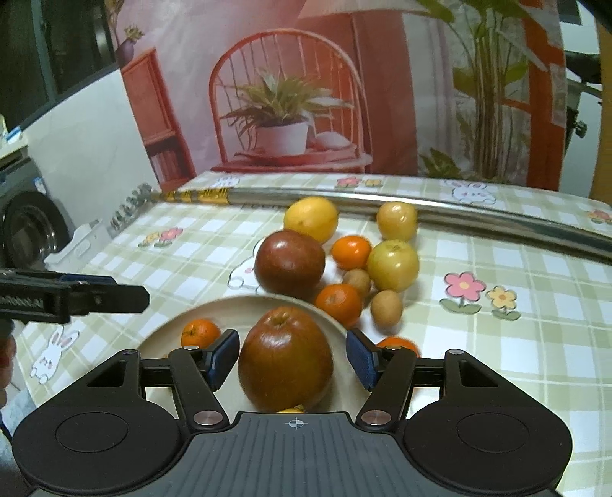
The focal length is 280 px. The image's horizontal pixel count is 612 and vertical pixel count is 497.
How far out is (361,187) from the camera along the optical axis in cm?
43.8

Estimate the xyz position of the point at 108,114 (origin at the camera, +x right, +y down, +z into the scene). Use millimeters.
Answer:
(-883, -723, 1012)

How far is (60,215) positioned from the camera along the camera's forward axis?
1143 millimetres

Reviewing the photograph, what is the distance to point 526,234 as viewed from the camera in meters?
0.248

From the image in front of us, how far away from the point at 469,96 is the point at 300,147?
1.453ft

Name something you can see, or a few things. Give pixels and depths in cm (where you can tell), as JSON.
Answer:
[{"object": "dark front-loading washing machine", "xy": [31, 229]}, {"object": "plate", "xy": [168, 331], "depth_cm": 22.7}, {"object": "red apple", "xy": [285, 359], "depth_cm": 12.5}]

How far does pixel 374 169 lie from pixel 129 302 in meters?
0.650

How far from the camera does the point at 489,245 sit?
26.6 centimetres

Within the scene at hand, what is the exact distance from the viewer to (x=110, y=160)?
44.38 inches

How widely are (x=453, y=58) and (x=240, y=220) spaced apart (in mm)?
558

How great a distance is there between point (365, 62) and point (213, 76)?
39.6 cm

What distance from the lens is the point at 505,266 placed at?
0.778 feet

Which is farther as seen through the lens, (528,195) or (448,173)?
(448,173)

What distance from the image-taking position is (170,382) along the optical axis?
3.36 inches

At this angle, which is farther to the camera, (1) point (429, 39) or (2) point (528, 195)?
(1) point (429, 39)

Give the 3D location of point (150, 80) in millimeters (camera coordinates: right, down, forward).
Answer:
(-441, -577, 668)

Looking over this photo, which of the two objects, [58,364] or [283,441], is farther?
[58,364]

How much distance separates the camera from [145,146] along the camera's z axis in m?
0.845
